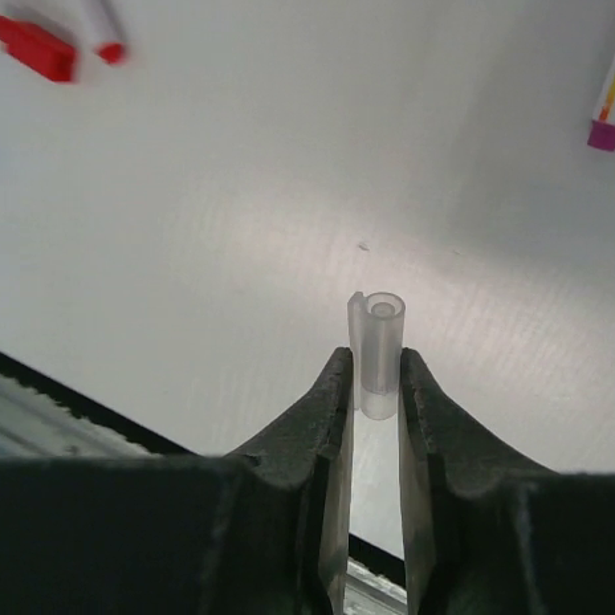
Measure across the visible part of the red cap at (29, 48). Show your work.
Physical span ≈ 1.5 cm
Edge pixels: (22, 61), (42, 28)
Span in the image = √((42 - 22)² + (61 - 28)²) = 39 px
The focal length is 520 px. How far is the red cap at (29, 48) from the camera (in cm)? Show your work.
Distance = focal length · physical span / span in the image = 520 · 1.5 / 39 = 20.0 cm
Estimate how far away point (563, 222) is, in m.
0.172
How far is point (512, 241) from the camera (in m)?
0.180
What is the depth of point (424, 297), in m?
0.197
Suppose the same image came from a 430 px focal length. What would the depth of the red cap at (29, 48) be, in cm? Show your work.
Distance = focal length · physical span / span in the image = 430 · 1.5 / 39 = 16.5 cm
